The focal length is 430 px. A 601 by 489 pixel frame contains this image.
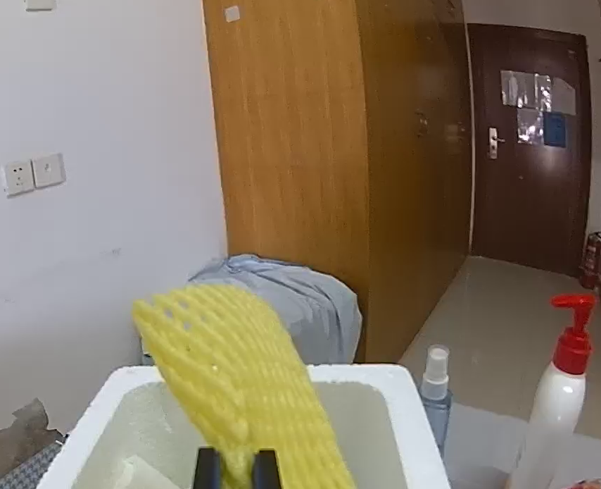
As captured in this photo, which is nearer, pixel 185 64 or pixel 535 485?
pixel 535 485

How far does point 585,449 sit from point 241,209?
1434 millimetres

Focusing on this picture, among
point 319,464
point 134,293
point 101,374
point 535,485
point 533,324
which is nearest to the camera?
point 319,464

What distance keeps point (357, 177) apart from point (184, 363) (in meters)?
1.302

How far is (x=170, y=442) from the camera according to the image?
23.7 centimetres

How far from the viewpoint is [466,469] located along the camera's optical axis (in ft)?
1.155

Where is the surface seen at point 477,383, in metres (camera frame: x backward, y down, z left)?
(-1.776, 0.580, -0.823)

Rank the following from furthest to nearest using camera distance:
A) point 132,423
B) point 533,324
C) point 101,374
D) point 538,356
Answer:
point 533,324
point 538,356
point 101,374
point 132,423

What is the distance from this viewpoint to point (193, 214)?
1530 mm

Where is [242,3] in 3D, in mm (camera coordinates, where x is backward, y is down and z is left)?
(-1389, -893, 167)

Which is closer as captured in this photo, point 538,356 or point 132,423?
point 132,423

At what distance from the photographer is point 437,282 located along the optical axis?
8.321ft

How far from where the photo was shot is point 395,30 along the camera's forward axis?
1542 millimetres

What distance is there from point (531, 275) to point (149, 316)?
3653mm

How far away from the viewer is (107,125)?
1174 mm

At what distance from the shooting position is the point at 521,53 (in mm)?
3037

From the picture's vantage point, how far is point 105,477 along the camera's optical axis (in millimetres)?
175

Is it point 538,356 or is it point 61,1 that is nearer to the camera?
point 61,1

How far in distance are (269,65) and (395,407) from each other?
4.637 feet

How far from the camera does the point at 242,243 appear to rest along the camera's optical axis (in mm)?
1680

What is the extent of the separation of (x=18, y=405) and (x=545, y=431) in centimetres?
122.0

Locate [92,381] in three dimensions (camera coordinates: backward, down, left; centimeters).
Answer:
(-117.5, 40.6, 64.3)

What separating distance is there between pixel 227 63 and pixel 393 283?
1.050 metres
